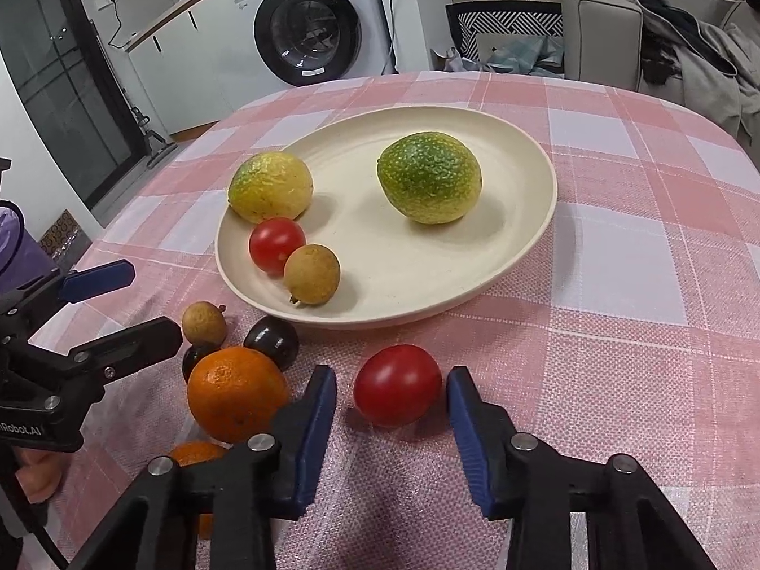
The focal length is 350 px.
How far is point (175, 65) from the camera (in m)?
1.367
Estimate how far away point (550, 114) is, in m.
0.254
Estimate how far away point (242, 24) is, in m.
1.089
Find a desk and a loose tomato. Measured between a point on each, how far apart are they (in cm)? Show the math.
Desk: at (655, 354), depth ~ 11.5 cm
Loose tomato: at (397, 384), depth ~ 11.0 cm
Gap in the image plane ~ 11.2 cm
Depth gap = 11.5 - 11.0 = 0.5 cm
Total distance = sqrt(gap in the image plane**2 + depth gap**2) = sqrt(11.2**2 + 0.5**2) = 11.2 cm
